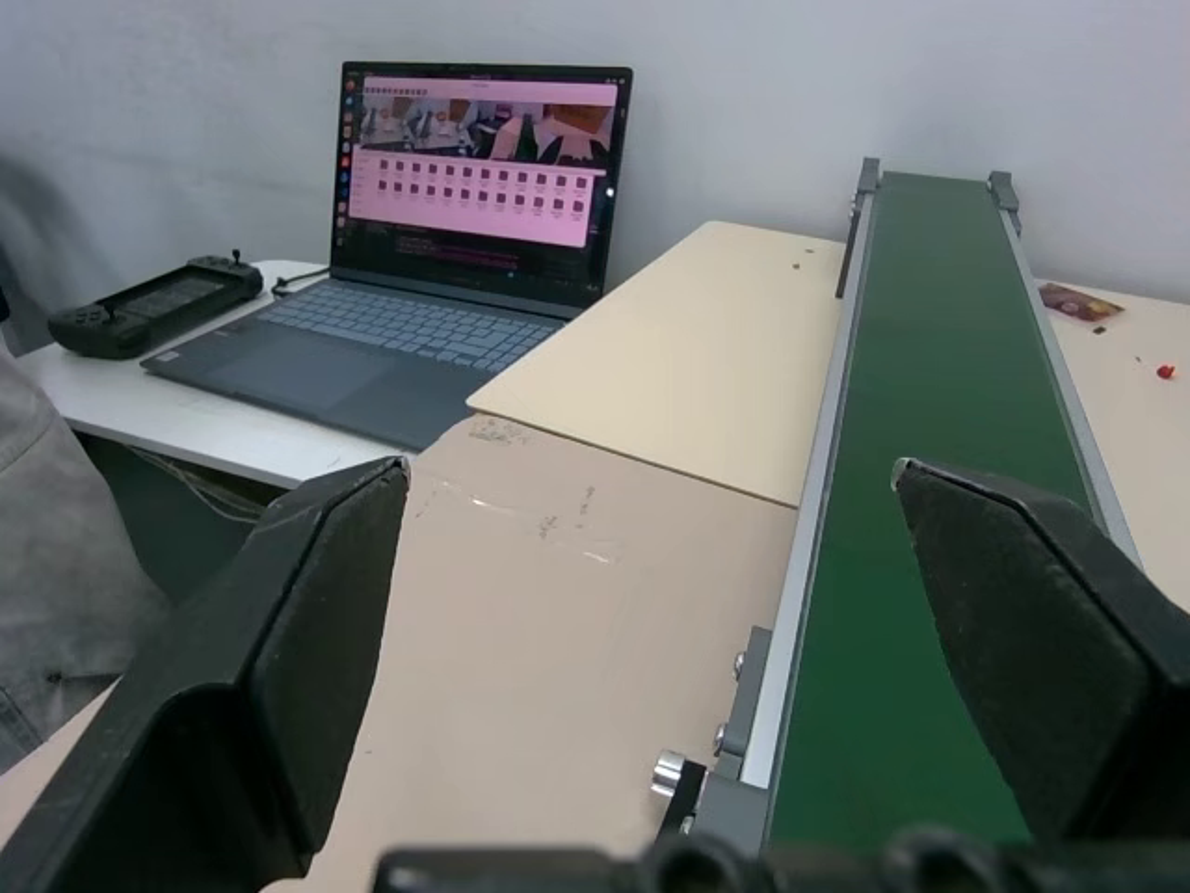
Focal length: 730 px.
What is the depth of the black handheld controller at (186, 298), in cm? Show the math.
Actual size ~ 19.6 cm
Edge pixels: (65, 347), (257, 271)
Size in pixels = sqrt((257 - 65)**2 + (347 - 271)**2) = 206 px
Distance from the camera = focal length * actual size / size in pixels = 730 * 19.6 / 206 = 69.5 cm
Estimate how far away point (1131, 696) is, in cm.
6.1
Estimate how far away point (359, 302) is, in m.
0.738
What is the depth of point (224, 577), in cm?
6.8
